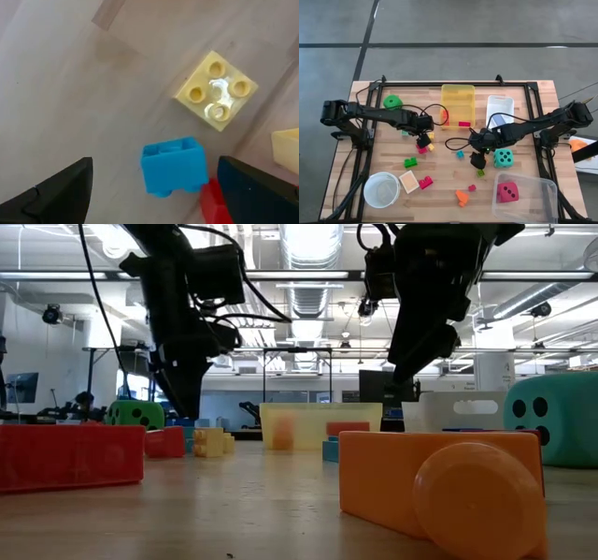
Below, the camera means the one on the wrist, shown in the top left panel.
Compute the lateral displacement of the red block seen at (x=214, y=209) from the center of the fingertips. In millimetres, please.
32 mm to the right.

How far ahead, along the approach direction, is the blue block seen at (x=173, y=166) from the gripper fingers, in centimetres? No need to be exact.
1 cm.

